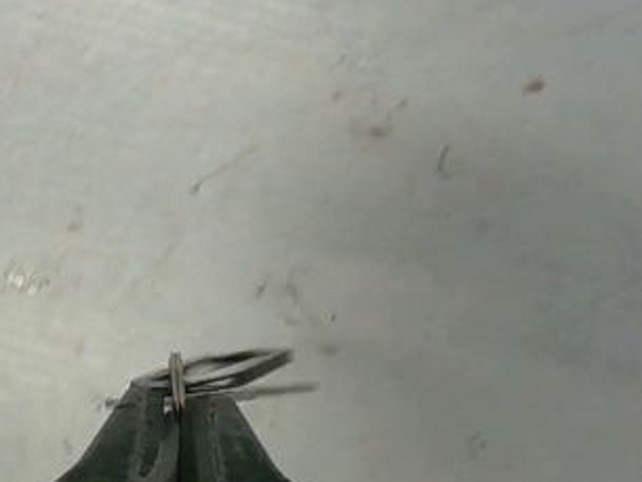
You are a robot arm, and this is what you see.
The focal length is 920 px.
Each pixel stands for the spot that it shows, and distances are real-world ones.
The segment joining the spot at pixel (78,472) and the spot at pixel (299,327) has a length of 0.157 metres.
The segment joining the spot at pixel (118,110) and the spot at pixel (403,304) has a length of 0.094 metres.
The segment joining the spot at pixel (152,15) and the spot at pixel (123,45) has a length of 0.011 metres.
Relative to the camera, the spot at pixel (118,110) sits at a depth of 0.246 metres.
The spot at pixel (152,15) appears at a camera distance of 0.243 metres.
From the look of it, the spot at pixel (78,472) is 0.100 metres from the camera.
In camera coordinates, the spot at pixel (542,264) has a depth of 0.253 metres.
